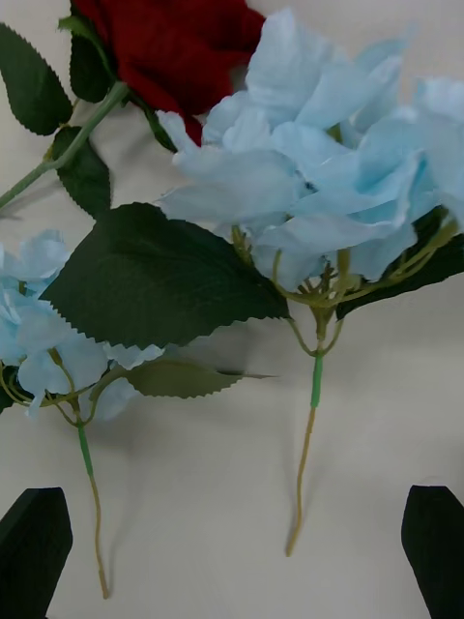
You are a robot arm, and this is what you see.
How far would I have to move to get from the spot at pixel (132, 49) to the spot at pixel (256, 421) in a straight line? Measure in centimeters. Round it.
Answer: 21
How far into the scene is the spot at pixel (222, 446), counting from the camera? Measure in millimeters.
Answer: 259
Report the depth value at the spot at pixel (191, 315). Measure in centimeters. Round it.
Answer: 13
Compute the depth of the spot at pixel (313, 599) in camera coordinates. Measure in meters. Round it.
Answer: 0.27
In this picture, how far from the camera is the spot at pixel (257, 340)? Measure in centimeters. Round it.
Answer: 23
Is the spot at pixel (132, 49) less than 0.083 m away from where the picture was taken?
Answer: Nope
